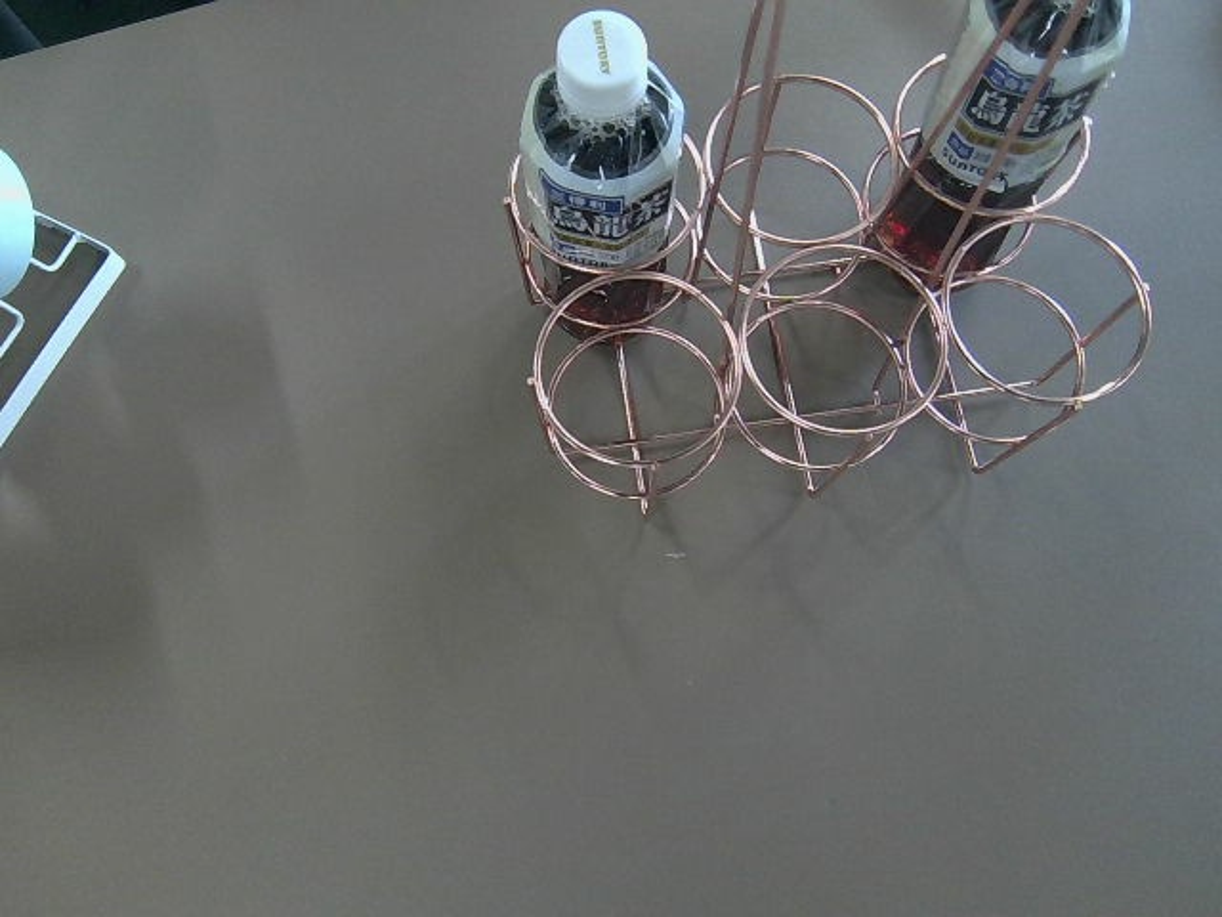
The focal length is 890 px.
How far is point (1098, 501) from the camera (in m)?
0.465
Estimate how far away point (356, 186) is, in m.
0.519
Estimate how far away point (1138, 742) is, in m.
0.434
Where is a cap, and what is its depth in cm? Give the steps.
Position in the image: (600, 46)
Edge pixels: (556, 63), (646, 63)
Apparent size = 646 - 556 = 90 px
True size ≈ 2.9 cm
Distance from the camera = focal length · true size / apparent size = 890 · 2.9 / 90 = 28.7 cm
